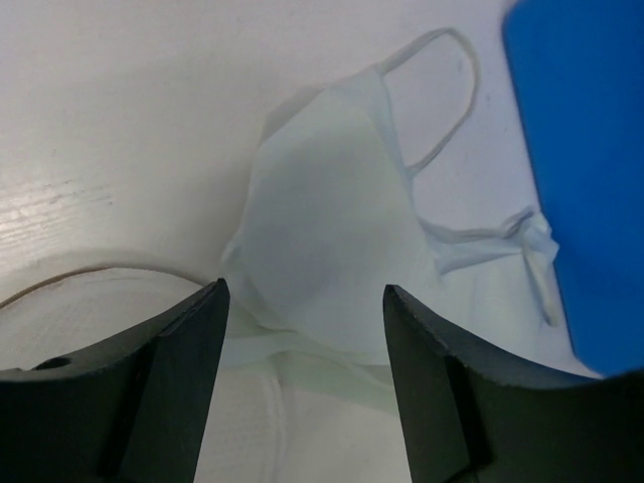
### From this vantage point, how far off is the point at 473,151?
Approx. 30.0 cm.

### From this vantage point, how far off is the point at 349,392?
Approx. 26.4 cm.

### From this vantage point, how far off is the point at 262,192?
Approx. 22.9 cm.

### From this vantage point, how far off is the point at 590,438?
Approx. 4.1 cm.

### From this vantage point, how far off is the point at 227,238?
Approx. 22.2 cm.

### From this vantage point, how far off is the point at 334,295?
Approx. 25.5 cm.

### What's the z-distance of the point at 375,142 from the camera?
Approx. 26.1 cm.

